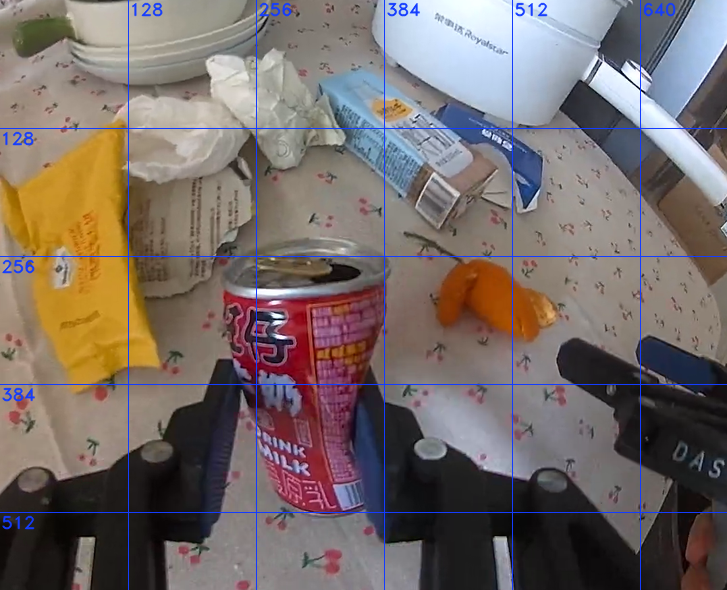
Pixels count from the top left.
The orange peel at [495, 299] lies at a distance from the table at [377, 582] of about 14.6 centimeters.
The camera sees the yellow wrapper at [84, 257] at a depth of 15.7 centimeters.
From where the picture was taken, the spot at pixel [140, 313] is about 14.3 centimeters away.
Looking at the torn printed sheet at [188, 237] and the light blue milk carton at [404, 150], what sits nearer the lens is the torn printed sheet.
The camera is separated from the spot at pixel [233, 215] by 20.2 centimeters.
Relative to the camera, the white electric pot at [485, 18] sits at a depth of 26.2 centimeters.
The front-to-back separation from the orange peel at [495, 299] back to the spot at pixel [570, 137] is 19.6 centimeters.
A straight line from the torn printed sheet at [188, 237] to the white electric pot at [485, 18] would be 27.3 centimeters long.
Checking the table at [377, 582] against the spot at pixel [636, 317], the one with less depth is the table at [377, 582].
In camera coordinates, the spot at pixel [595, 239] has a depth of 31.0 centimeters.
